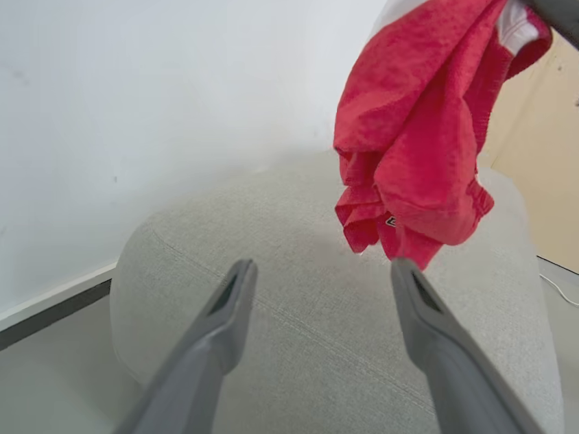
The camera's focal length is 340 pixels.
Relative to the camera, the clothing seen at <418, 131> sits at a depth of 22.6 centimeters.
As far as I can tell, the seat seen at <322, 338> is 32.3 centimeters from the camera.
Between the surface at <446, 259> and the surface at <578, 230>, the more distant from the lens is the surface at <578, 230>.
The depth of the surface at <416, 92> is 21.8 centimeters.
The distance from the camera to the surface at <177, 173> comes out to 76.7 centimeters.
